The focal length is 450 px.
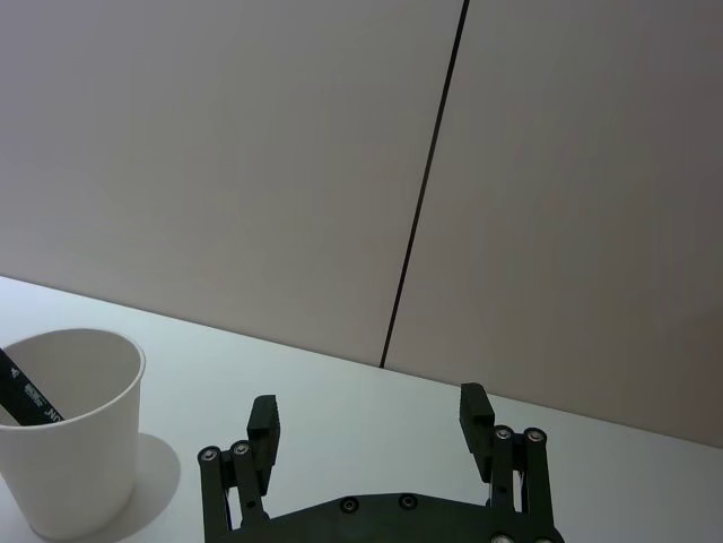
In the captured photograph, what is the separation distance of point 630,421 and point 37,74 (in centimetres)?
69.4

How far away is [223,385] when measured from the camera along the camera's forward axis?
43.4cm

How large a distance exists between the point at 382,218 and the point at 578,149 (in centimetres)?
17.8

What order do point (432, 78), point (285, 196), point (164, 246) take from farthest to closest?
point (164, 246), point (285, 196), point (432, 78)

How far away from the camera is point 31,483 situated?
24.4 centimetres

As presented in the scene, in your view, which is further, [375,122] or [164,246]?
[164,246]

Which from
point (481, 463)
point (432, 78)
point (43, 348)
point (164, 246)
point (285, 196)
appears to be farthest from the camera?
point (164, 246)

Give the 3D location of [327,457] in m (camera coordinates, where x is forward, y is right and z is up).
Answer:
(0.381, -0.028, -0.159)

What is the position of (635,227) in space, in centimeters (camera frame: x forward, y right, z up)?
(38.4, 24.0, 3.8)

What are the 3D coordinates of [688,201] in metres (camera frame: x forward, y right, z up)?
(0.366, 0.274, 0.058)

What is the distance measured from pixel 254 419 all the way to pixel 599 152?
34.7cm

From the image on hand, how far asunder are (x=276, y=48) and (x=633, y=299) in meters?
0.39

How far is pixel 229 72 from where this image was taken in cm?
39.1

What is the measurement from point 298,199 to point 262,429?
0.30 m

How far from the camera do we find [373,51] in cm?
36.3

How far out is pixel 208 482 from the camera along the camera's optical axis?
138 mm

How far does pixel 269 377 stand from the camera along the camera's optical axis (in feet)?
1.49

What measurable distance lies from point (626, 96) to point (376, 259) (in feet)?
0.82

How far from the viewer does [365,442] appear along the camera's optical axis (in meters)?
0.40

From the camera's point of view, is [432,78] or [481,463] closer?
[481,463]

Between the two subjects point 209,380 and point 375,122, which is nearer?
point 375,122

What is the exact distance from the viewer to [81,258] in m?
0.50

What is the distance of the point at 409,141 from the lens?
0.39 m
